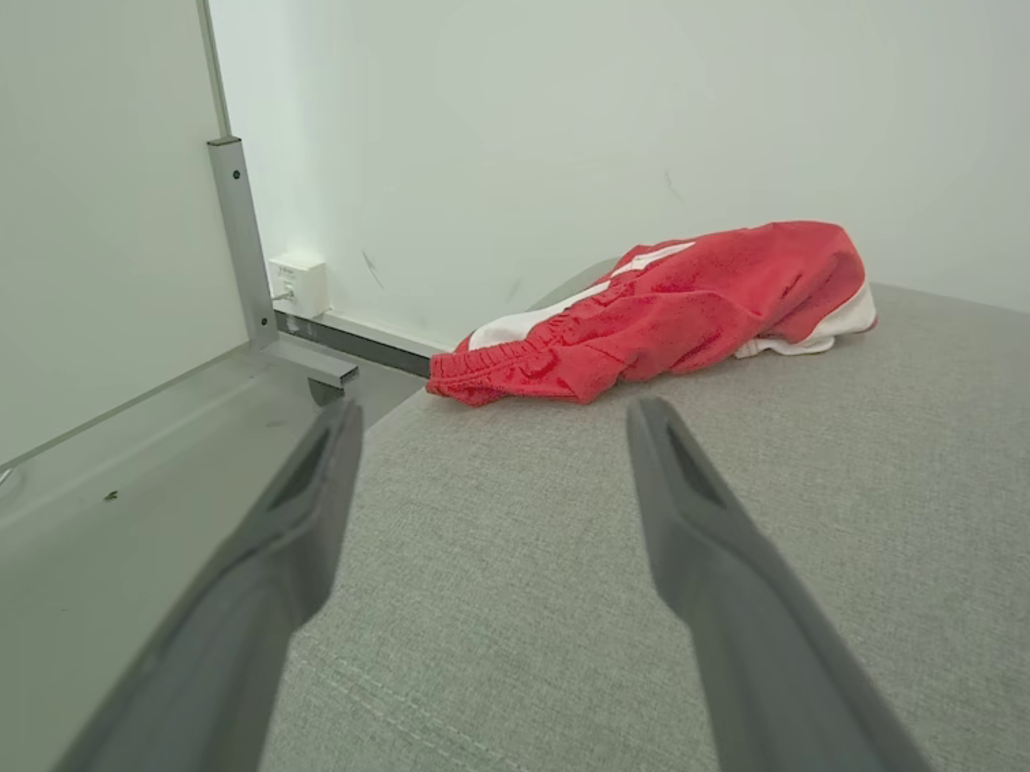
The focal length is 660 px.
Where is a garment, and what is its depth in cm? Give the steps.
Location: (744, 292)
Endpoints: (433, 363), (862, 270)
Size in the image = √((862 - 433)² + (363 - 270)²) = 439 px
Actual size ≈ 25.6 cm
Distance from the camera = focal length × actual size / size in the image = 660 × 25.6 / 439 = 38.5 cm
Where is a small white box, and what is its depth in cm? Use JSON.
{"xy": [296, 268], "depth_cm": 106.3}
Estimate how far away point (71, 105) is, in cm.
71.7
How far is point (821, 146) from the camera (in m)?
0.65
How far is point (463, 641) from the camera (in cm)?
26.1
